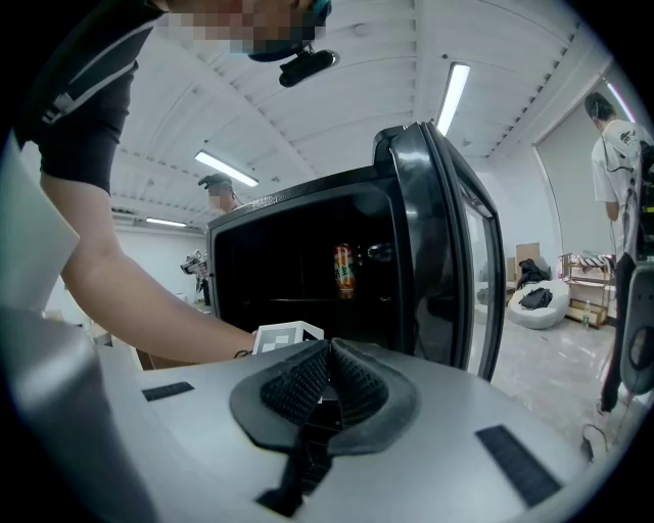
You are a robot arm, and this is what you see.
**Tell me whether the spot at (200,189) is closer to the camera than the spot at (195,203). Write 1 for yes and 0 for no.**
1

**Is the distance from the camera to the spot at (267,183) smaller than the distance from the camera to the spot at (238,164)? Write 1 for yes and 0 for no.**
0

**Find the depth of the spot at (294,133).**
2.03 m

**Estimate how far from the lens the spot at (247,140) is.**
1.97 m

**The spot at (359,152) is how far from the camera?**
2.65 m

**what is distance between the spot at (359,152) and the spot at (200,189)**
3.73 m

